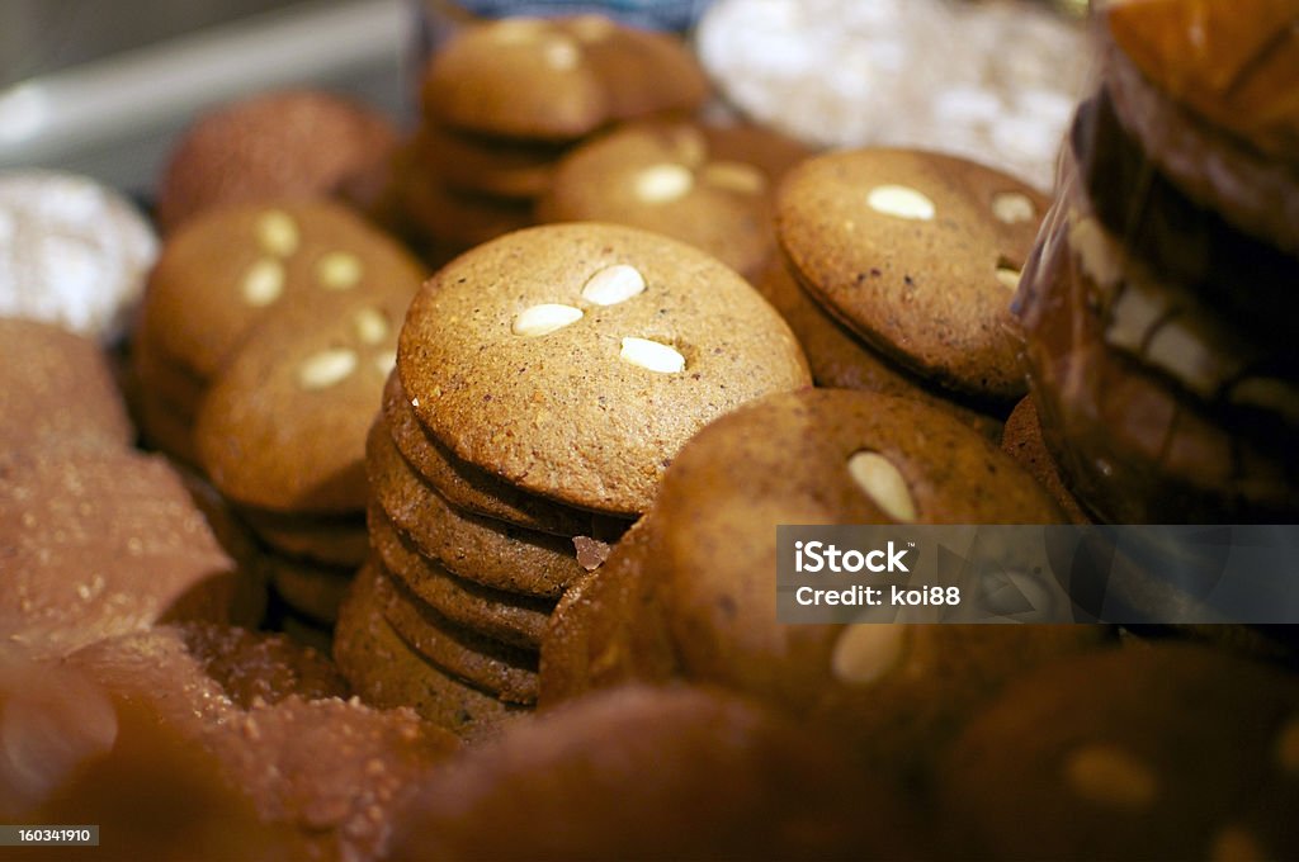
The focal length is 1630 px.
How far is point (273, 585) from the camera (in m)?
0.447
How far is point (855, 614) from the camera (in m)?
0.285
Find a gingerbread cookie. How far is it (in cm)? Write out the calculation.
Pixel: (589, 358)
Opposite edges: (401, 369), (796, 345)
Span in the image = √((796 - 401)² + (369 - 345)²) = 396 px
Real span ≈ 8.2 cm
Depth = focal length · real span / span in the image = 1630 · 8.2 / 396 = 33.8 cm
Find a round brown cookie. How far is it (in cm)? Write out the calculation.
Pixel: (841, 487)
Opposite edges: (681, 451), (1012, 675)
Span in the image = √((1012 - 681)² + (675 - 451)²) = 400 px
Real span ≈ 7.0 cm
Depth = focal length · real span / span in the image = 1630 · 7.0 / 400 = 28.5 cm
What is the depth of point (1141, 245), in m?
0.273
